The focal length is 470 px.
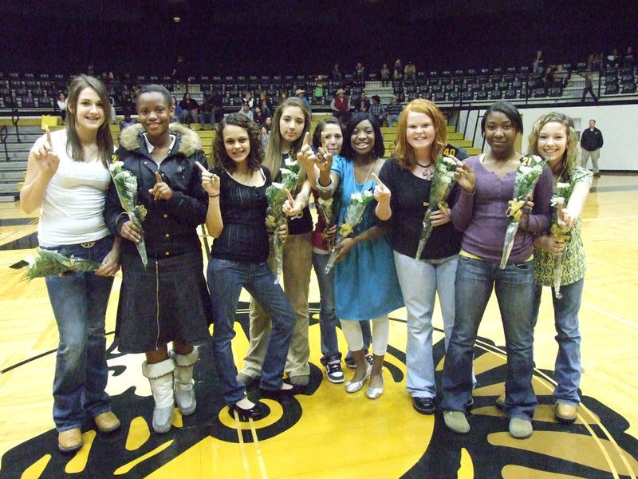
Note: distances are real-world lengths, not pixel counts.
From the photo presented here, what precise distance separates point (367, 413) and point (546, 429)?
94 cm

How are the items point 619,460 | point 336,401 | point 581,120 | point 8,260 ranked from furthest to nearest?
point 581,120
point 8,260
point 336,401
point 619,460

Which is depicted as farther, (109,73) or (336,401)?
(109,73)

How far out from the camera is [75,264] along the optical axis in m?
2.21

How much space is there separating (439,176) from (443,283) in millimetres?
586

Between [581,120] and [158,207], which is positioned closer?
[158,207]

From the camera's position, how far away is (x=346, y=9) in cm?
1931

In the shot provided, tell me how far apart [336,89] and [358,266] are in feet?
50.7

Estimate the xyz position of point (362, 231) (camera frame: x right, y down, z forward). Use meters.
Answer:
(0.25, -0.04, 2.66)

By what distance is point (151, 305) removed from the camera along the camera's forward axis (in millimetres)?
2361

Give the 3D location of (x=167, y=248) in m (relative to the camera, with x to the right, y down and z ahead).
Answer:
(-0.75, 0.05, 2.34)

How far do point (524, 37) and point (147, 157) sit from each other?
19706mm

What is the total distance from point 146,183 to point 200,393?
4.54ft

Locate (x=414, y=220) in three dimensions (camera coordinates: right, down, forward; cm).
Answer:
(51, -10, 250)

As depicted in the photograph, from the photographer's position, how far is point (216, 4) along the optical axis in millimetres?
18375

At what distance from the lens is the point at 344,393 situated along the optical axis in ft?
9.39

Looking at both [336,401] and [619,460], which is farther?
[336,401]

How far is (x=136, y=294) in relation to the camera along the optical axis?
2.34m

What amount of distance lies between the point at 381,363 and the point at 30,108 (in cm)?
1560

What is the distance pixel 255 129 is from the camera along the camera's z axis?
8.34 feet

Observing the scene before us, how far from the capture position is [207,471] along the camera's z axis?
2201 millimetres

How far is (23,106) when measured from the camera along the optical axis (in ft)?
46.8

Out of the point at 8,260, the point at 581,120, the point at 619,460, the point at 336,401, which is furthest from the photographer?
the point at 581,120
